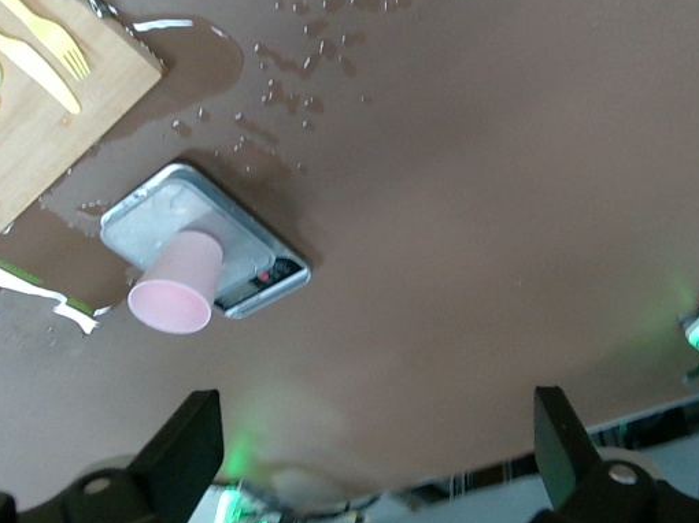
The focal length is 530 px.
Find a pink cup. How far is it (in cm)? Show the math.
Location: (172, 299)
Endpoints: (153, 328), (217, 241)
Size in pixels = √((217 − 153)² + (328 − 241)²) = 108 px
Actual size ≈ 10.5 cm
Depth = focal length × actual size ÷ size in pixels = 530 × 10.5 ÷ 108 = 51.5 cm
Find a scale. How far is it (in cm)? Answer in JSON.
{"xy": [178, 200], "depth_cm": 53.5}
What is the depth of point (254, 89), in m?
0.497
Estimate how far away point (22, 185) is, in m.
0.554
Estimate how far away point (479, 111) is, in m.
0.504
